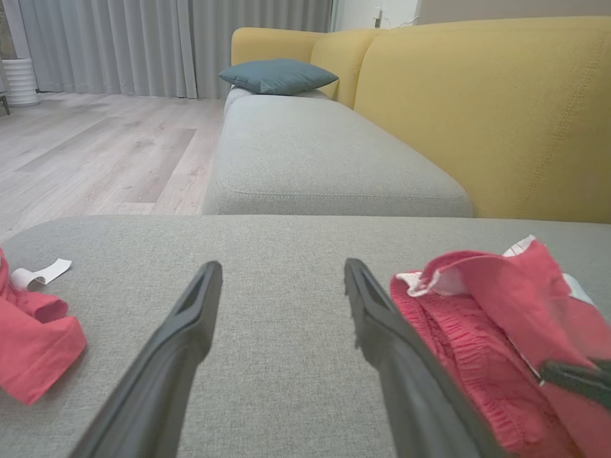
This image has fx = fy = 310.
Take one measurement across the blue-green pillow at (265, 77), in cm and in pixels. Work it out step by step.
Real size: about 65.6 cm
Edges: (219, 77), (337, 77)
Size in the image = 337 - 219 = 118 px
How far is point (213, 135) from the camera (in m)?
2.17
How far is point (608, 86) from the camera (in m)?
0.48
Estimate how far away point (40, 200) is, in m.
1.19
